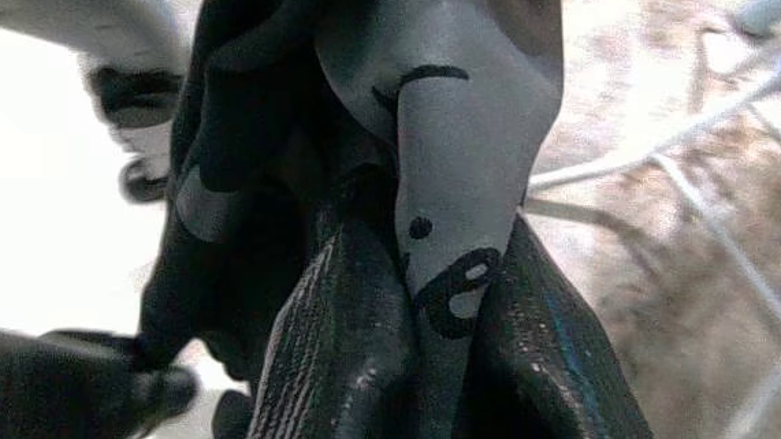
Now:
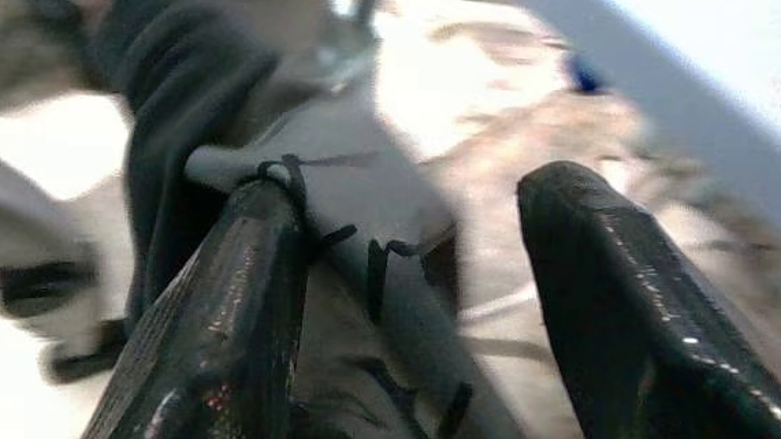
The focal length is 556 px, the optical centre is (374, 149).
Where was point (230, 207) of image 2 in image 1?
on the gripper
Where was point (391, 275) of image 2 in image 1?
moved
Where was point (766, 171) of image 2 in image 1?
out of view
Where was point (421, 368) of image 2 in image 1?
moved
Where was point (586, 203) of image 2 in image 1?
on the gripper
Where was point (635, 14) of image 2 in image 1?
out of view
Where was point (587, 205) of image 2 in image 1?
on the gripper
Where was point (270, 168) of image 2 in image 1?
on the gripper
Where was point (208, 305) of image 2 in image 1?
on the gripper
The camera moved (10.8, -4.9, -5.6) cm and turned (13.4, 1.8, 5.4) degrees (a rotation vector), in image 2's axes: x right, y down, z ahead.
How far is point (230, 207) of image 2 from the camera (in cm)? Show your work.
In image 1: it moves with the camera, so can't triangulate
Depth: about 7.9 cm
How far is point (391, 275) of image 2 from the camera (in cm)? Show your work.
In image 1: it moved, so can't triangulate
Depth: about 8.8 cm
